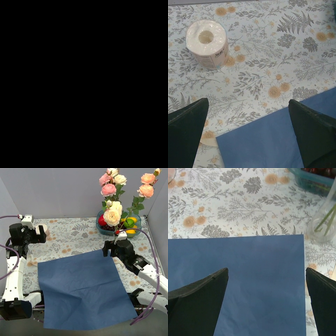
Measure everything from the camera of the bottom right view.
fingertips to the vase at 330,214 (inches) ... 7.4
